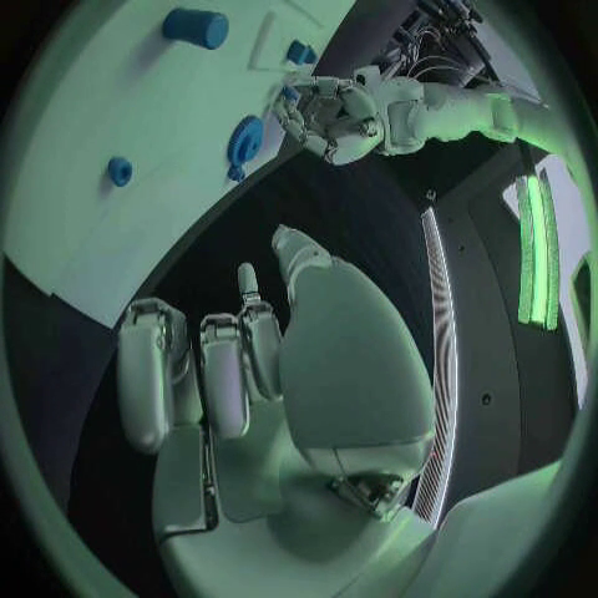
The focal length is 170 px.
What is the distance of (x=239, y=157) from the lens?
0.188 meters

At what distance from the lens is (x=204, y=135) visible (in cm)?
12.3

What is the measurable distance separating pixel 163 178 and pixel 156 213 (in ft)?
0.104

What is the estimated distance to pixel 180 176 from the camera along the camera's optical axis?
0.425 ft

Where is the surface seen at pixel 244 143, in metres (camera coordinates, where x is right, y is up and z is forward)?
(-0.064, 0.161, 0.176)

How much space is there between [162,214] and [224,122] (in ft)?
0.341

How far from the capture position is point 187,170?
13.4cm

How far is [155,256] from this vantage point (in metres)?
0.159

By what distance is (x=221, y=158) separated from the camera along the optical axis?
173 mm

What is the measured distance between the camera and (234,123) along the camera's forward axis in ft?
0.487

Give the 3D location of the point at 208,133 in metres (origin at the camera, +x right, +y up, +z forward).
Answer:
(-0.088, 0.135, 0.126)

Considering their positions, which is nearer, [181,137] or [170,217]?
[181,137]

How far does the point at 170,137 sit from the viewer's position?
0.292ft

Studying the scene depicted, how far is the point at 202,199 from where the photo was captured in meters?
0.193

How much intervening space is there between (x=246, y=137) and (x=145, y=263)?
0.174m

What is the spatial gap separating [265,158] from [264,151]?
1.14 inches

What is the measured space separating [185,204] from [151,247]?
0.186 feet

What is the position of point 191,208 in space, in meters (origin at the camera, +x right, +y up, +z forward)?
(-0.134, 0.094, 0.181)

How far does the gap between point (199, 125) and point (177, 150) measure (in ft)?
0.093
